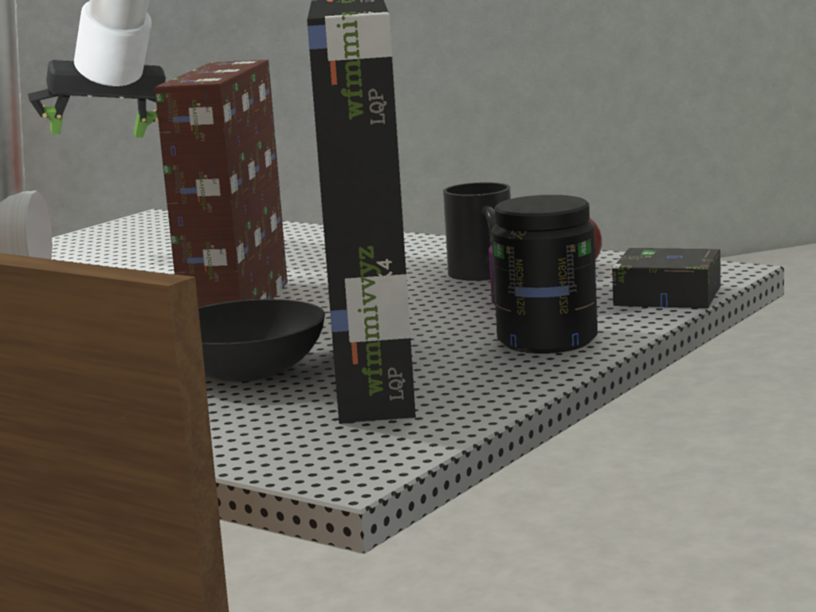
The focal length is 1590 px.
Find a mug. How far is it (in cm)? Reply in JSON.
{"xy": [471, 227], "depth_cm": 150.7}
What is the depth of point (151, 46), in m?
4.54
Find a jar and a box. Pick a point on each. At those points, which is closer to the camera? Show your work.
Jar: at (544, 273), depth ≈ 125.3 cm
Box: at (666, 277), depth ≈ 137.9 cm
Depths: 125.3 < 137.9
Closer: jar
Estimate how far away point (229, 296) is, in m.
1.39
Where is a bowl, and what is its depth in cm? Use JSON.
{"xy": [256, 327], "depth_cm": 133.1}
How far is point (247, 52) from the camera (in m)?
4.64
